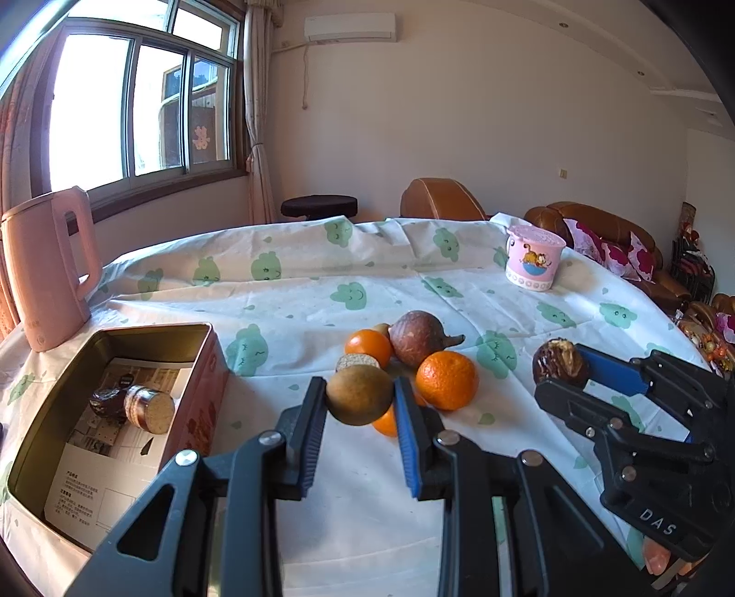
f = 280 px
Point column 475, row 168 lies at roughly 213 centimeters from the camera.
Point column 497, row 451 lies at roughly 16 centimeters from the camera.
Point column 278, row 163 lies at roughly 223 centimeters from the camera.
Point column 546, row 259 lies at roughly 35 centimeters from the camera.
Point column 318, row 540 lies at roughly 11 centimeters from the camera.
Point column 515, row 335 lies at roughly 28 centimeters from the camera.
